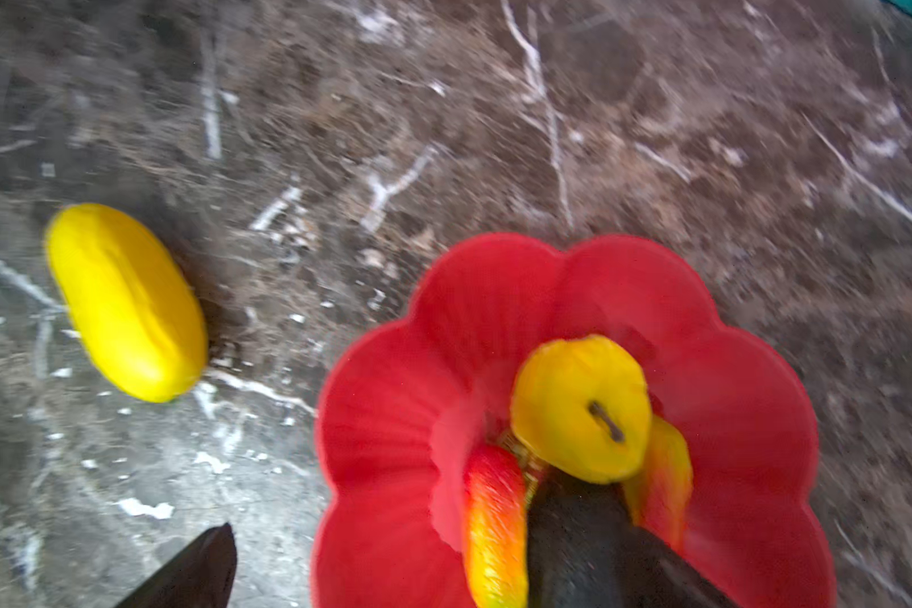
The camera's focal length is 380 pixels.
Operator: Approaching the bumpy round yellow fruit at column 581, row 410 to sweep it apart from the oblong yellow fruit at column 126, row 301: come at it from the right or left, in camera terms?
Robot: left
Operator: With y measured upward from the image's bottom edge, is the y of the oblong yellow fruit at column 126, row 301 greater than the y of the bumpy round yellow fruit at column 581, row 410?
Robot: yes
Operator: If the bumpy round yellow fruit at column 581, row 410 is to end up where the oblong yellow fruit at column 126, row 301 is now, must it go right or left in the camera view?
Robot: left
